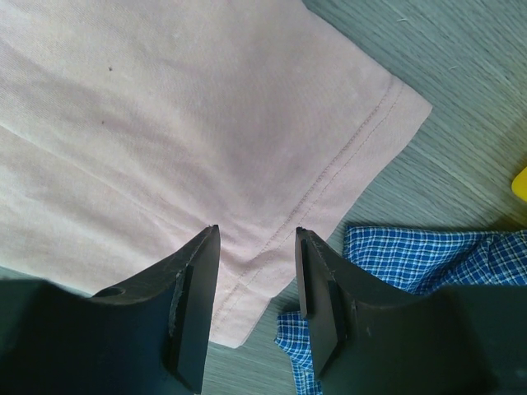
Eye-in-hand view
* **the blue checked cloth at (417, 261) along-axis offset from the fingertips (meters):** 0.022
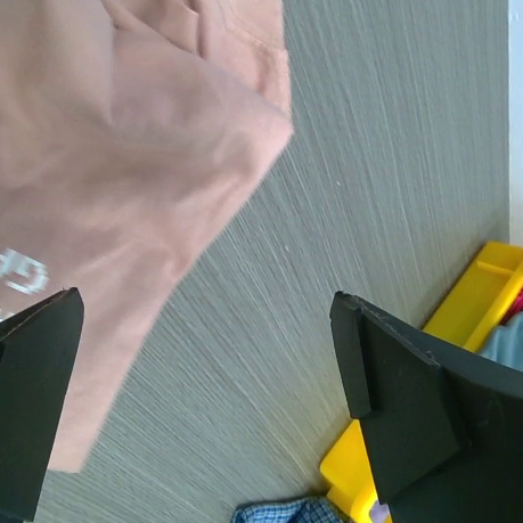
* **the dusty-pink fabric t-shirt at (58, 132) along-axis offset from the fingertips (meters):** 0.081
